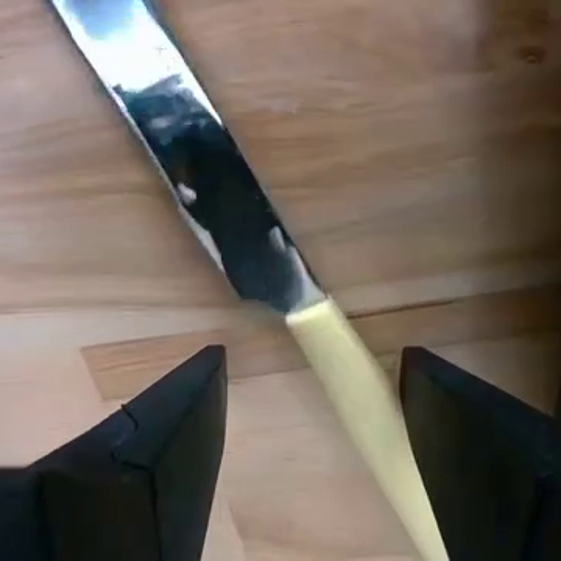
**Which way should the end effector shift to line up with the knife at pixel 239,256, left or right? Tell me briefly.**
The lateral correction needed for the knife at pixel 239,256 is to the left.

